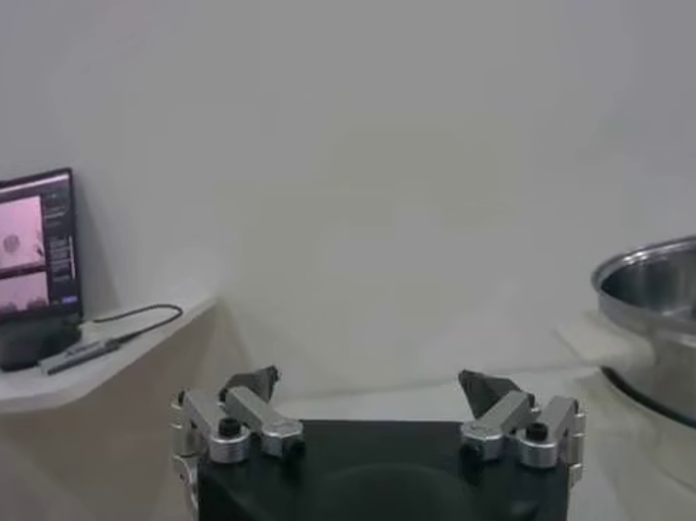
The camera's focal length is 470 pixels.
**Question:** Would you say point (x=611, y=23) is behind point (x=189, y=252), depth-wise, from the camera's view? Return JSON.
**Answer:** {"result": false}

**Question:** Range to point (x=569, y=128) in centimeters? Return JSON.
**Answer:** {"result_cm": 67.2}

**Question:** Estimate the camera's range to point (x=23, y=125). Report lengths in centimeters. Return JSON.
**Answer:** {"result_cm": 81.7}

**Question:** How much is the distance from point (x=569, y=128) to point (x=285, y=334) in centimeters? Return JSON.
**Answer:** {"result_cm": 53.7}

**Question:** distance from point (x=23, y=125) to point (x=440, y=27) in centimeters? Return JSON.
**Answer:** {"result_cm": 72.2}

**Question:** Length of the straight line joining point (x=448, y=115) and point (x=189, y=252) in centimeters? Return JSON.
**Answer:** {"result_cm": 47.4}

**Question:** depth of point (x=448, y=115)
Report lengths in centimeters. Return JSON.
**Answer:** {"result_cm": 69.8}

